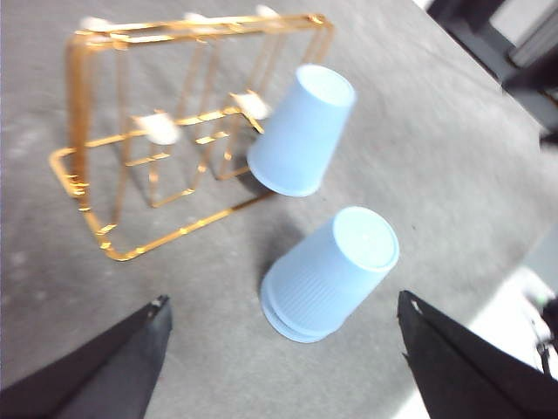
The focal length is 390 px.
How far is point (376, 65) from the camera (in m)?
0.706
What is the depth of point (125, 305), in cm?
33.1
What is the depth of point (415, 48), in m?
0.804
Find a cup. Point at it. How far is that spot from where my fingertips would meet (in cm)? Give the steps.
Where the fingertips would meet: at (288, 305), depth: about 12.3 cm
Cup: at (315, 285), depth: about 31.1 cm
Forward = object depth - fingertip depth = 31.1 - 12.3 = 18.8 cm
Right of the fingertips: about 2.2 cm
Down from the fingertips: about 3.0 cm
Total distance = sqrt(forward^2 + right^2 + down^2) = sqrt(18.8^2 + 2.2^2 + 3.0^2) = 19.2 cm
